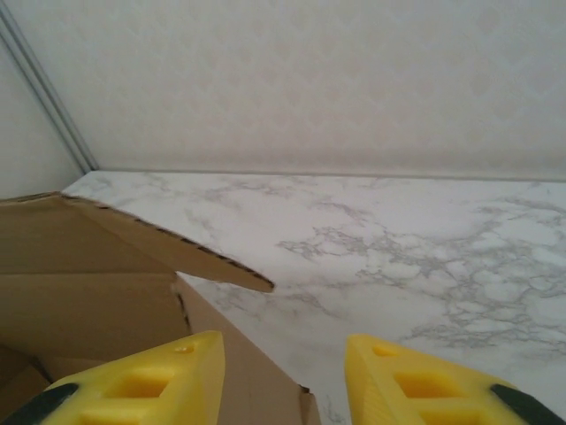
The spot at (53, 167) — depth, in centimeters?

approx. 78.7 cm

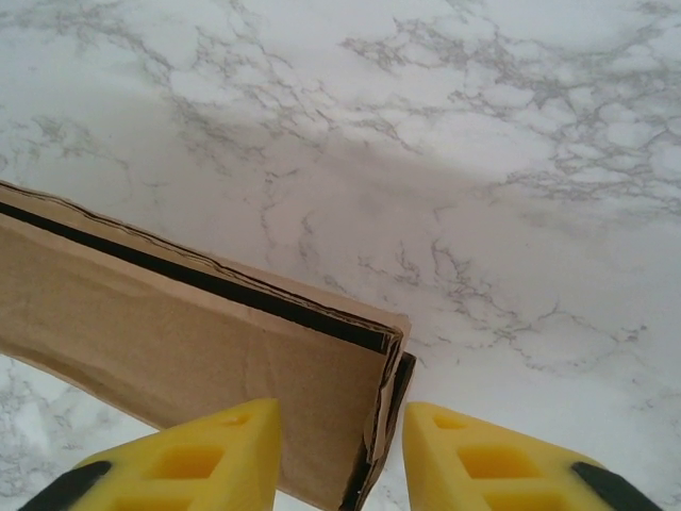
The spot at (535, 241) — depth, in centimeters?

approx. 30.0 cm

